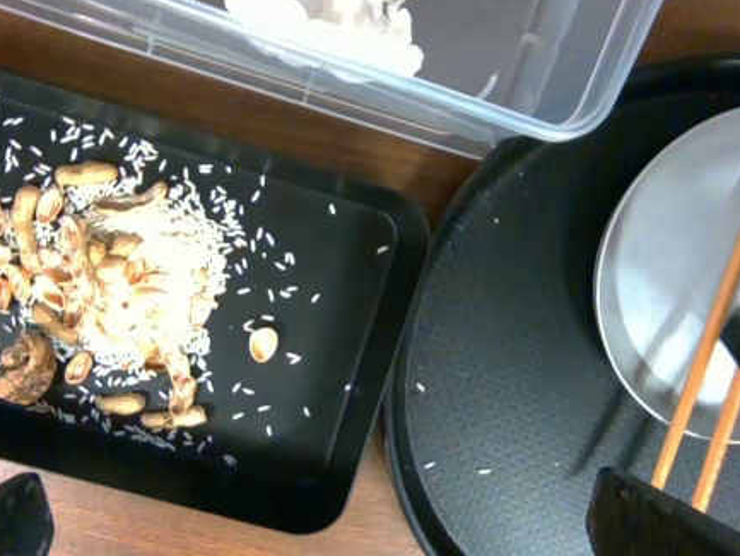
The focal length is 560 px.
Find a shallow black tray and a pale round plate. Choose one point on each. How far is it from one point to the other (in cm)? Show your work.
Shallow black tray: at (279, 488), depth ≈ 33.0 cm
Pale round plate: at (674, 224), depth ≈ 31.2 cm
Offset across the image ≈ 27.3 cm
Depth offset = 33.0 - 31.2 = 1.8 cm
Total distance = sqrt(offset across the image^2 + depth offset^2) = sqrt(27.3^2 + 1.8^2) = 27.4 cm
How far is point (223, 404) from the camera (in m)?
0.323
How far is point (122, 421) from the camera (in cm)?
32.2
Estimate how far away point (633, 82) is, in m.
0.289
